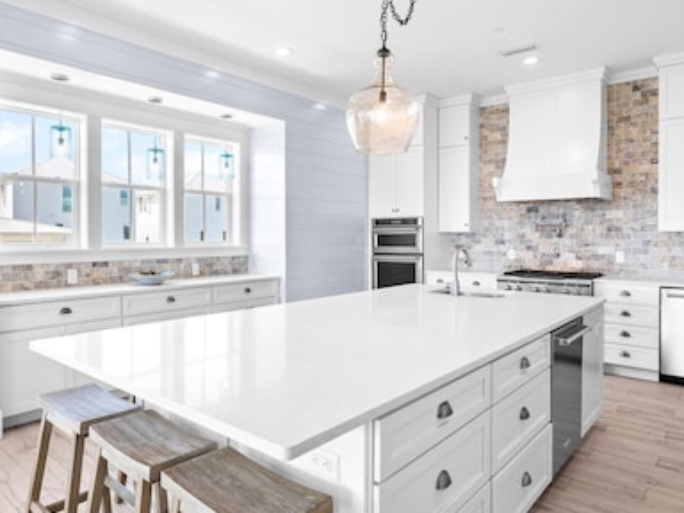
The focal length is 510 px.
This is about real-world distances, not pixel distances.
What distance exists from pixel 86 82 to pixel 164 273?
1.60 metres

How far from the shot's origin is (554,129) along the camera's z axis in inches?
197

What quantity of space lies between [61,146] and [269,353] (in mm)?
3249

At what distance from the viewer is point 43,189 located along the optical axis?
3940mm

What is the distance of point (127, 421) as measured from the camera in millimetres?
1724

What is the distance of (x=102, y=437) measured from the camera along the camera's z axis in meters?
1.60

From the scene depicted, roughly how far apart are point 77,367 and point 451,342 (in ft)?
4.17

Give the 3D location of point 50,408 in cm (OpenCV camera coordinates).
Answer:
(-107, 55, 187)

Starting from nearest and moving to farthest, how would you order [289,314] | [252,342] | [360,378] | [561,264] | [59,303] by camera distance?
[360,378] < [252,342] < [289,314] < [59,303] < [561,264]

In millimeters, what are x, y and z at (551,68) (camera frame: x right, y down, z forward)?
(1931, -1742, 4708)

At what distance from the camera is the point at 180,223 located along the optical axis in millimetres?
4849

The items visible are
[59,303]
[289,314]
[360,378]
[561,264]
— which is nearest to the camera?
[360,378]

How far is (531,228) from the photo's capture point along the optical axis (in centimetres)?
550

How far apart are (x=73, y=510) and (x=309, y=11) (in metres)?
3.16

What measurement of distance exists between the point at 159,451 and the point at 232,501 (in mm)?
373

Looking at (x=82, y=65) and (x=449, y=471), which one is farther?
(x=82, y=65)

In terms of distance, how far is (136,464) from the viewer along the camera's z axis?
1453 mm

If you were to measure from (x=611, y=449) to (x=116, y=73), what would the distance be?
4.11m

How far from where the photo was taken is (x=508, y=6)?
11.2 feet

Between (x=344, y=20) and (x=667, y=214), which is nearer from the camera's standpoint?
(x=344, y=20)

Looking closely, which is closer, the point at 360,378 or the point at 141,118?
the point at 360,378

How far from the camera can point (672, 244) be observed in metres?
4.71

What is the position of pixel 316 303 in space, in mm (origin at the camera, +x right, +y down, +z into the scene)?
(-148, 261, 2869)
